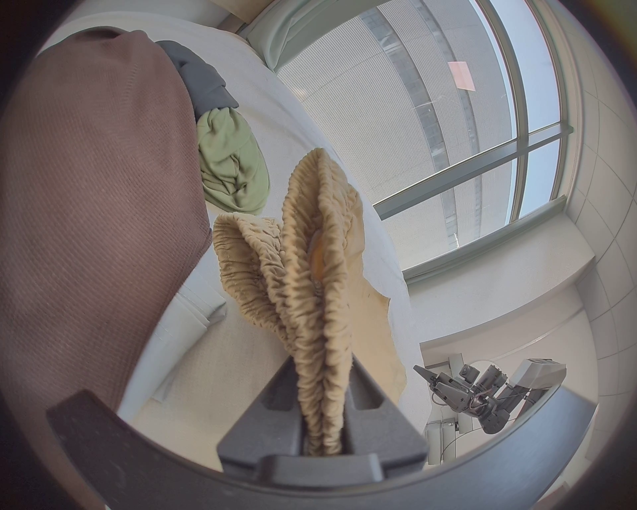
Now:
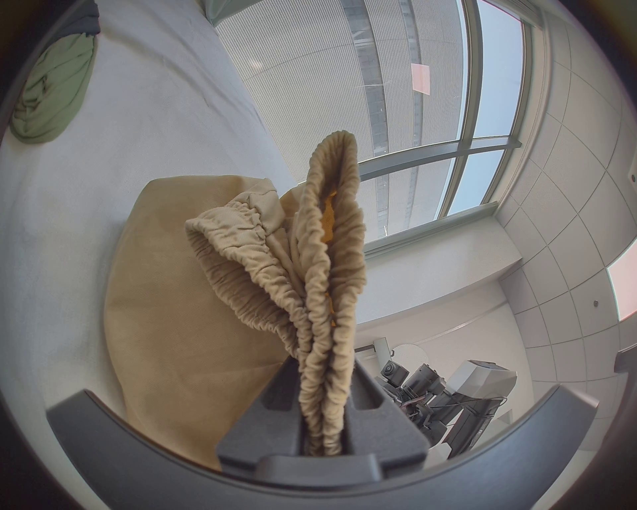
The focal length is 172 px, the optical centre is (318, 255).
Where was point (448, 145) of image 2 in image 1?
[507, 147]
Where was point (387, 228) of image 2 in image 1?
[458, 239]
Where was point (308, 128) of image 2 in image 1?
[375, 156]
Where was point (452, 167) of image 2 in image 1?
[515, 167]
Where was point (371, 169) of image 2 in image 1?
[436, 185]
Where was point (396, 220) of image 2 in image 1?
[467, 230]
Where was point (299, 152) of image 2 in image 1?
[369, 179]
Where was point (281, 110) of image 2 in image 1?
[349, 144]
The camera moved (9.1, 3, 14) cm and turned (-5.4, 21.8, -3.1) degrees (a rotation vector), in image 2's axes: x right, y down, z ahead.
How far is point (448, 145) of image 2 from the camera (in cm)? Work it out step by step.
Match in image 1: (507, 147)
Lens distortion: too large to triangulate
Estimated depth ~ 114.6 cm
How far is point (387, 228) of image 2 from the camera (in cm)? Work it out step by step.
Match in image 1: (458, 239)
Lens distortion: too large to triangulate
Estimated depth ~ 189.4 cm
